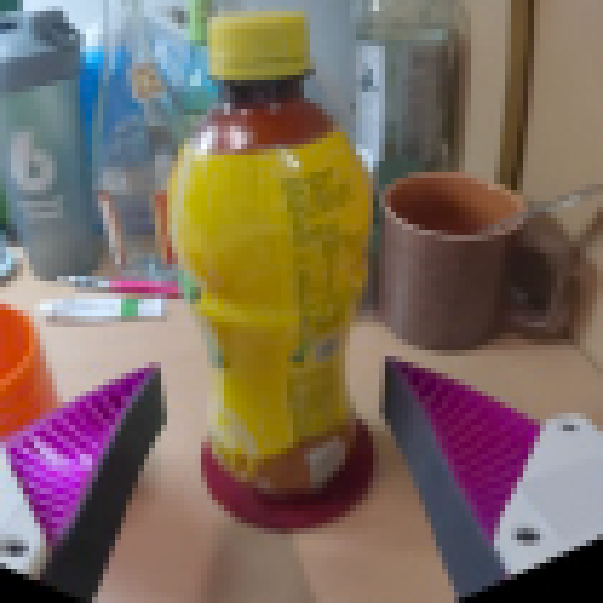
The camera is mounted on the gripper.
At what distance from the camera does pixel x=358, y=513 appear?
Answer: 24.1 cm
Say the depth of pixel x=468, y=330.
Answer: 32.7 cm
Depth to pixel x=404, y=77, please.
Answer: 34.6 cm
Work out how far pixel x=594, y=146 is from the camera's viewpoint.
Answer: 27.1 cm
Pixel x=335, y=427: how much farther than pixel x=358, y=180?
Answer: 6.3 cm
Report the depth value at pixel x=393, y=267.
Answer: 32.6 cm
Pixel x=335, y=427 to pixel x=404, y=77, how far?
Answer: 26.8 cm
